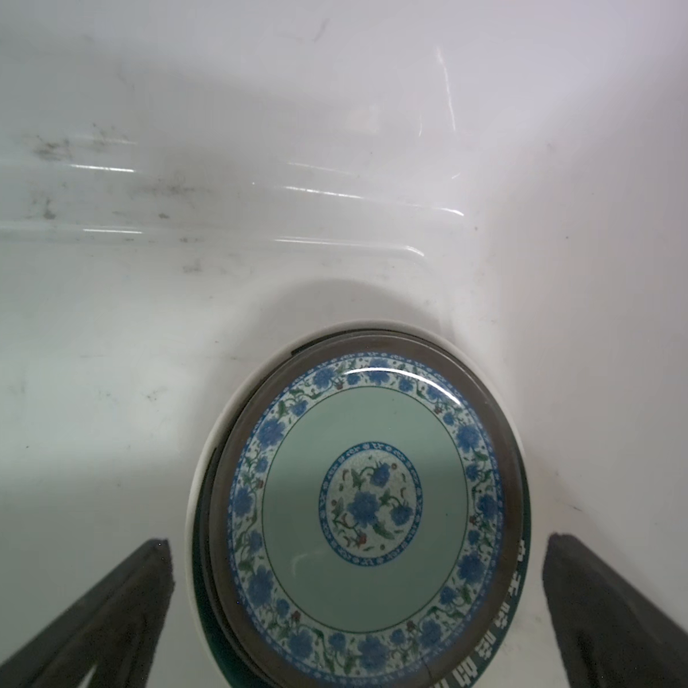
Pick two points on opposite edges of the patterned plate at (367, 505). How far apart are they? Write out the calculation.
Actual size ≈ 15.6 cm
Edges: (208, 508), (524, 508)
Size in the image = 524 - 208 = 316 px
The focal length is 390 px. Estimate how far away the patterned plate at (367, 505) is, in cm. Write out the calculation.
Depth = focal length * actual size / size in the image = 390 * 15.6 / 316 = 19.3 cm
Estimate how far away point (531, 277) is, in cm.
22.0
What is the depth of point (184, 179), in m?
0.194
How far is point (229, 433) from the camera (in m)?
0.167
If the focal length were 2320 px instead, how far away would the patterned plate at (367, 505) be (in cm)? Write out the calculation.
Depth = focal length * actual size / size in the image = 2320 * 15.6 / 316 = 114.5 cm
